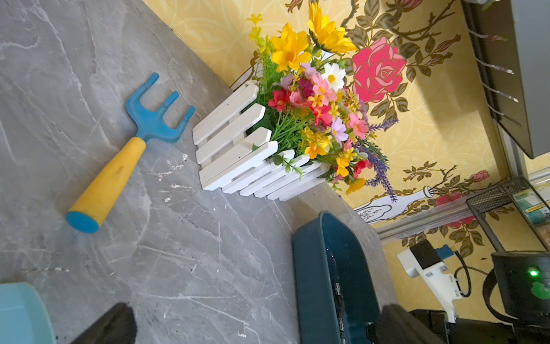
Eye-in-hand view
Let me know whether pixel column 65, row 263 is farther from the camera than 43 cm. no
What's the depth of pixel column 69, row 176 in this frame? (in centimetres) 20.6 cm
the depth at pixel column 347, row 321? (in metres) 0.468 m
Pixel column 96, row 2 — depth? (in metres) 0.311 m
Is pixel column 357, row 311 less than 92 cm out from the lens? yes
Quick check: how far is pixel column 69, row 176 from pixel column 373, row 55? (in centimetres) 52.4 cm
